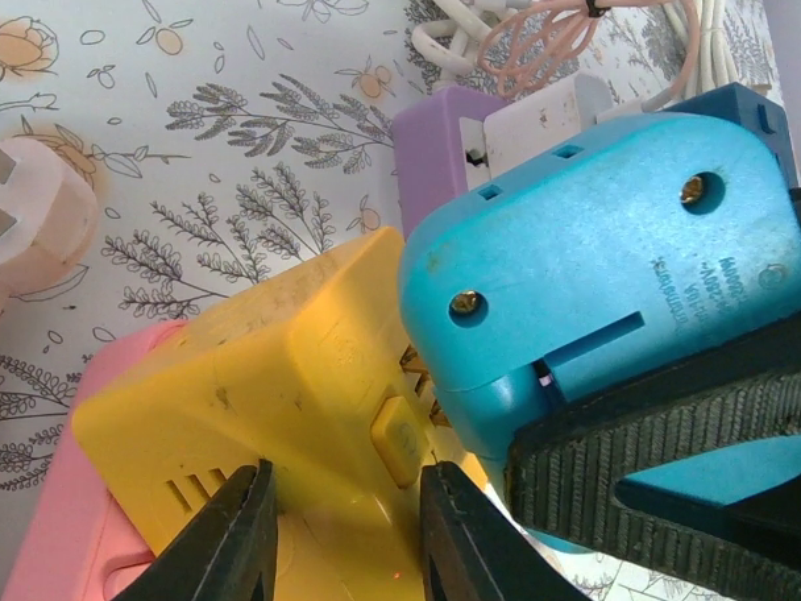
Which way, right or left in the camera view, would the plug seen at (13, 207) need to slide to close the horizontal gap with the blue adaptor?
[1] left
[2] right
[2]
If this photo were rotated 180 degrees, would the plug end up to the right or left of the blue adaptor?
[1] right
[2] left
[1]
